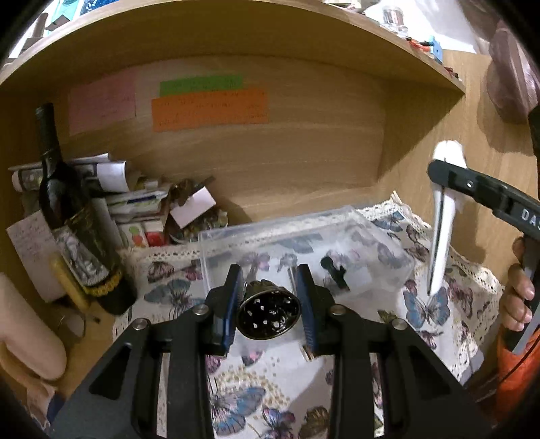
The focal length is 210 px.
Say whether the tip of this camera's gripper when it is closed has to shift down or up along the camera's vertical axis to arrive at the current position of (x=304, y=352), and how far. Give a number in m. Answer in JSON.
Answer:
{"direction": "down", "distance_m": 0.119}

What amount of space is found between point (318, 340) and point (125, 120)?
0.39 meters

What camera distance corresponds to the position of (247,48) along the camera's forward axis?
0.24 metres

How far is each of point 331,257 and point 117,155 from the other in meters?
0.42

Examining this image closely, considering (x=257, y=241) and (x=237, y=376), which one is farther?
(x=257, y=241)

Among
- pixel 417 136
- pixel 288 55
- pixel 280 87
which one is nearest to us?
pixel 288 55

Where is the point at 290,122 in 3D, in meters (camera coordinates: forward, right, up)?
(0.368, 0.038, 0.185)

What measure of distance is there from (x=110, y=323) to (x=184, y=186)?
245mm

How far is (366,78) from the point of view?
0.35 meters

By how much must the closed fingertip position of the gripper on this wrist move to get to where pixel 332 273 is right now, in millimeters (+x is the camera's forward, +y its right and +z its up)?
(168, 95, -49)

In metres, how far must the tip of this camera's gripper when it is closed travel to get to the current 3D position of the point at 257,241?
0.24

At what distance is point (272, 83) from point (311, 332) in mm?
378

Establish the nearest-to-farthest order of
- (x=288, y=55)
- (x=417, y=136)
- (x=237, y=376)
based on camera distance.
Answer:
(x=237, y=376)
(x=288, y=55)
(x=417, y=136)

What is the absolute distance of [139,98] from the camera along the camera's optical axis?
0.823ft

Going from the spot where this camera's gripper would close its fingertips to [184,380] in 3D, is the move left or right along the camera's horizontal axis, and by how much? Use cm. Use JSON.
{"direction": "left", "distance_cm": 2.5}

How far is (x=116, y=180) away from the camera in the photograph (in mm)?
206

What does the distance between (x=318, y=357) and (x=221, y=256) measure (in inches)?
8.60

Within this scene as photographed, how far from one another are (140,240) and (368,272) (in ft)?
1.07

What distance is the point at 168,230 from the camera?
30.3 centimetres

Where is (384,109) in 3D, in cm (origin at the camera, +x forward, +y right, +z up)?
(41.0, 28.7, 27.2)

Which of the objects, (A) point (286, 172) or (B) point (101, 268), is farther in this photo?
(A) point (286, 172)

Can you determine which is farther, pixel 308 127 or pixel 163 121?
pixel 308 127

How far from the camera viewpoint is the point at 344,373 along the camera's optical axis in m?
0.05

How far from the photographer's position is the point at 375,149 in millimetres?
464

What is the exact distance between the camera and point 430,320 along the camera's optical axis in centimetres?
21.0

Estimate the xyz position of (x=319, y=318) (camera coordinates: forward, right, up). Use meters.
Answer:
(0.074, 0.020, -0.040)

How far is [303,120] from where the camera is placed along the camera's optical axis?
37.4 centimetres
